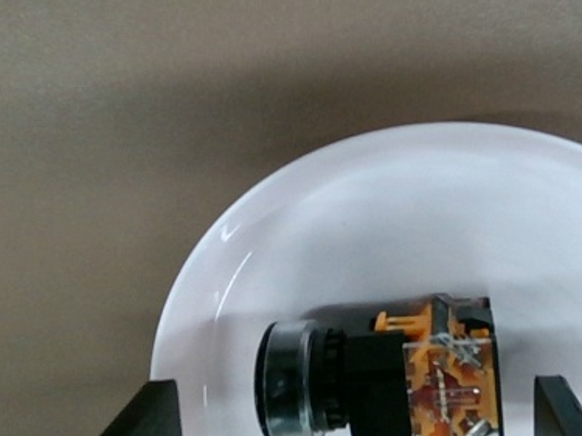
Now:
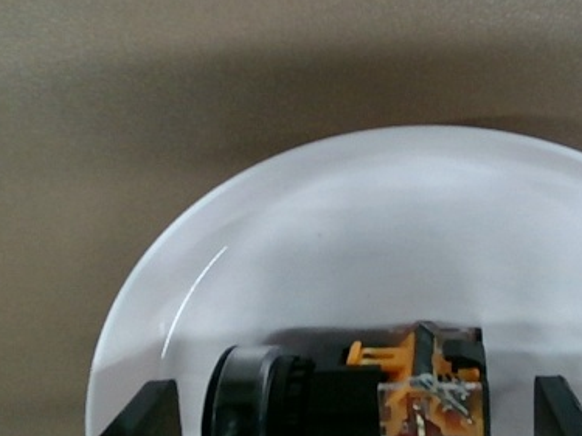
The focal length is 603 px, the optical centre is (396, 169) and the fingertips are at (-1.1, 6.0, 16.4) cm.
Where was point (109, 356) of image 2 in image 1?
[168, 334]
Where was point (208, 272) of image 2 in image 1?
[248, 260]
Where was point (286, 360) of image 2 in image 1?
[321, 332]
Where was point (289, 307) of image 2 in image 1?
[322, 286]
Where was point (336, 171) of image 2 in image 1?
[355, 167]
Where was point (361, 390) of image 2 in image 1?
[388, 352]
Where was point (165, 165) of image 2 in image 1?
[208, 168]
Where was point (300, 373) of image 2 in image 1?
[335, 340]
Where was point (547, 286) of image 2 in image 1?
[544, 258]
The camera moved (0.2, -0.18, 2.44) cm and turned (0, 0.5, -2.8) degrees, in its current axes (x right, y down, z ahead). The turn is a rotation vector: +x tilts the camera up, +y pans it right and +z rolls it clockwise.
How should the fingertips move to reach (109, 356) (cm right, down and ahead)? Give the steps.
In image 1: (168, 334)
Lens distortion: small
Without the rotation = (168, 334) rotated by (0, -0.5, 2.8) degrees = (154, 323)
Disparity in x = 154 - 109 = 45 px
Pixels from centre = 154 - 396 = -242 px
Depth = (focal length × move right - pixels from centre × move ahead) / disparity = (603 × 0.2 - (-242) × 2.44) / 45 = (120.6 - (-590.48)) / 45 = 711.08 / 45 = 15.8 cm
Right of the camera = (x - centre x) × depth / focal length = (109 - 396) × 15.8 / 603 = -7.5 cm
Down from the camera = (y - centre y) × depth / focal length = (356 - 169) × 15.8 / 603 = 4.9 cm
Offset = (right, down, depth) - fingertips = (-7.5, 4.9, 15.8) - (-1.1, 6.0, 16.4) = (-6.4, -1.1, -0.6) cm
Between the fingers? no
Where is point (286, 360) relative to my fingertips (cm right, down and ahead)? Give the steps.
In image 1: (321, 332)
Lens distortion: small
Without the rotation = (321, 332) rotated by (0, -0.5, 2.8) degrees = (308, 328)
Disparity in y = 328 - 360 = -32 px
Pixels from centre = 328 - 169 = 159 px
Depth = (focal length × move down - pixels from centre × move ahead) / disparity = (603 × (-0.18) - 159 × 2.44) / (-32) = (-108.54 - 387.96) / (-32) = -496.5 / (-32) = 15.5 cm
Right of the camera = (x - centre x) × depth / focal length = (286 - 396) × 15.5 / 603 = -2.8 cm
Down from the camera = (y - centre y) × depth / focal length = (360 - 169) × 15.5 / 603 = 4.9 cm
Offset = (right, down, depth) - fingertips = (-2.8, 4.9, 15.5) - (-1.1, 6.0, 16.4) = (-1.7, -1.1, -0.9) cm
Between the fingers? maybe
